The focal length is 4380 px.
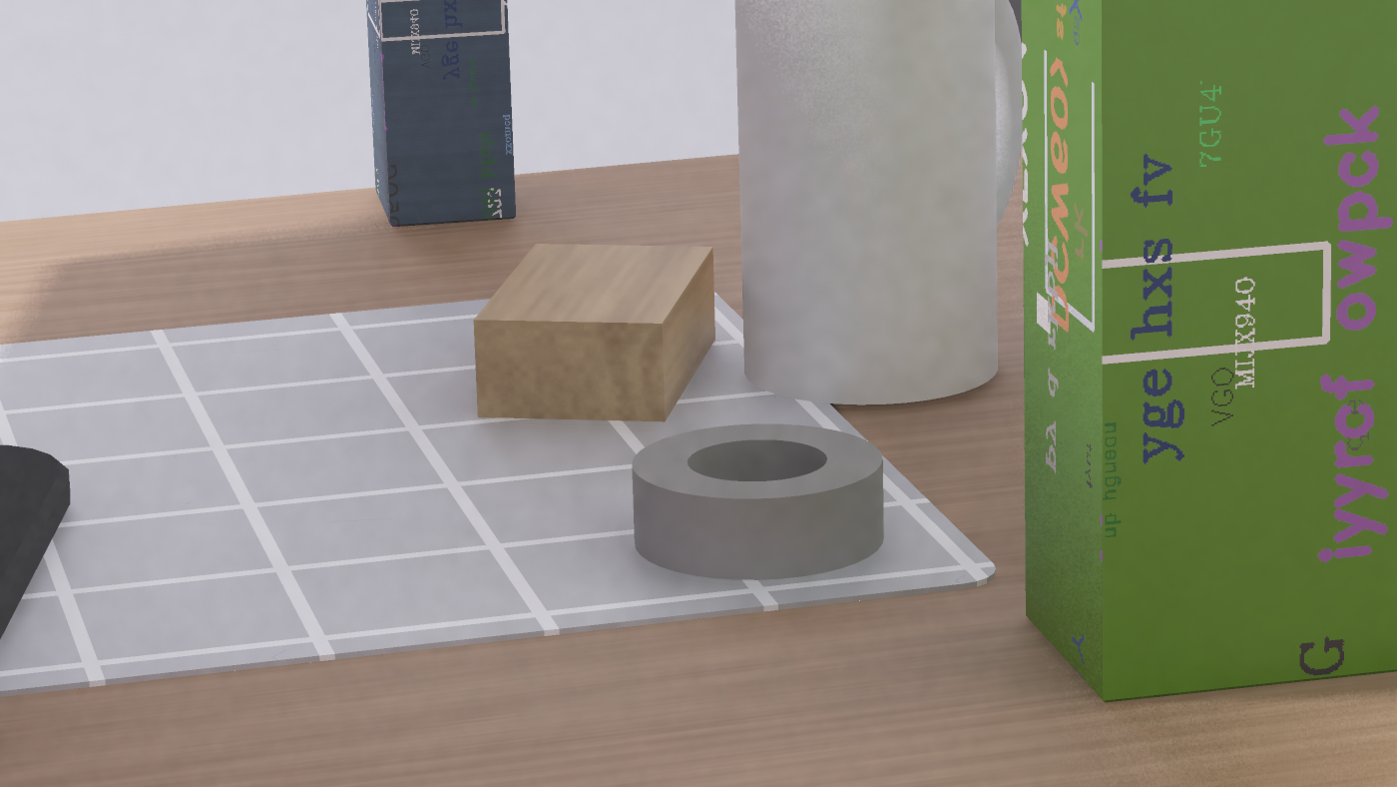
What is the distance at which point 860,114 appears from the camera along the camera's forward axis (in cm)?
108.4

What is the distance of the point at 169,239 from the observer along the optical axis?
4.244 feet

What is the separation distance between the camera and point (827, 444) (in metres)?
1.01

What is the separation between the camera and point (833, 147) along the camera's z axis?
1088 mm

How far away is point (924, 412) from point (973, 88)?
0.270 ft

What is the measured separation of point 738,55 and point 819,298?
0.213 ft

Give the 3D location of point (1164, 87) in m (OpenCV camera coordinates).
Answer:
(0.092, -0.060, 0.866)

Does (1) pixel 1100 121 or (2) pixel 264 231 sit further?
(2) pixel 264 231

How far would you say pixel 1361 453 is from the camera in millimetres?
897

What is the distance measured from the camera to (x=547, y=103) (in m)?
4.90

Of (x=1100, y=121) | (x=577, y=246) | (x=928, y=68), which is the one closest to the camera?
(x=1100, y=121)

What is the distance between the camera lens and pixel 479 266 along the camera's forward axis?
1.25 m

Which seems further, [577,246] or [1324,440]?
[577,246]

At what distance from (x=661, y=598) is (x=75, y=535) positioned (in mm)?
148

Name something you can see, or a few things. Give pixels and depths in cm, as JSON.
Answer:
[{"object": "block", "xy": [595, 333], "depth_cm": 109.3}]

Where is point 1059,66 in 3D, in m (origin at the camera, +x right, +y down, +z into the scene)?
(0.073, -0.066, 0.890)

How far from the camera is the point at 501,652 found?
0.94m

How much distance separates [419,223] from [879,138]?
0.25 meters
